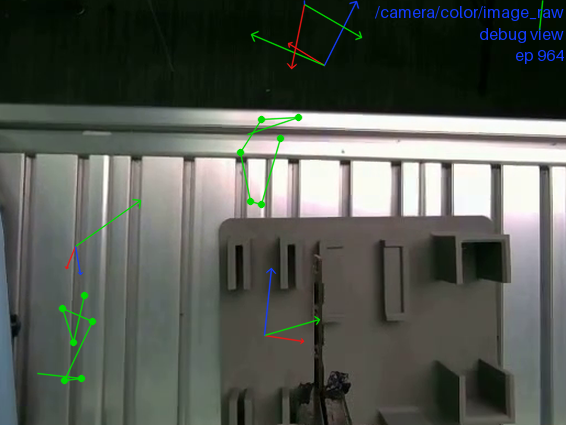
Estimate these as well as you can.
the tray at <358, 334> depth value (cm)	32.0
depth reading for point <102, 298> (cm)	32.2
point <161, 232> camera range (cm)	32.5
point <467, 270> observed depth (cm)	32.5
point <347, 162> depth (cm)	33.5
